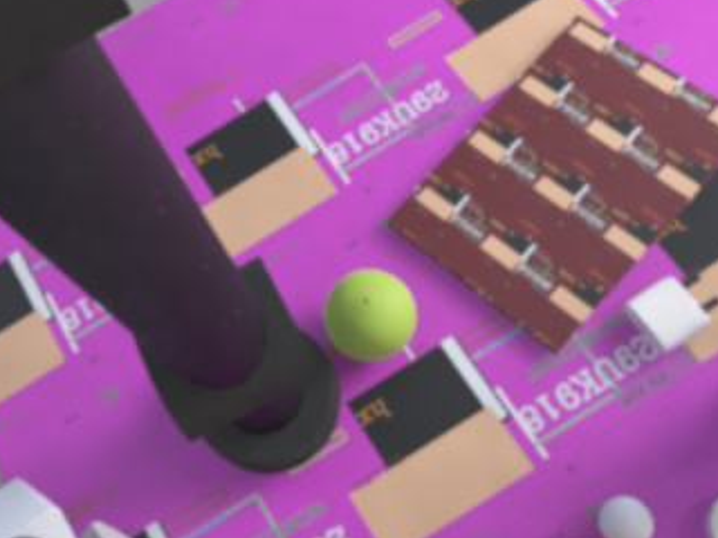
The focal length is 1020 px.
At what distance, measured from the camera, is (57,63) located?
0.28 metres

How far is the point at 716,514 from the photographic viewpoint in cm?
74.1

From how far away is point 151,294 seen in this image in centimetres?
43.4

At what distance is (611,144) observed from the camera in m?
0.85

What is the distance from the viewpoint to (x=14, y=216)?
13.23 inches

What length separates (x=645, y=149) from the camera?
84.3 cm

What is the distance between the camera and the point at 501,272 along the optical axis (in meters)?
0.82

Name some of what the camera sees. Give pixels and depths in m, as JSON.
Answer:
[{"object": "plug", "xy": [669, 312], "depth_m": 0.787}, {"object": "ball", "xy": [624, 523], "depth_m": 0.729}, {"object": "book", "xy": [568, 180], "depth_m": 0.840}]

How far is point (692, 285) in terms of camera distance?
2.643 feet
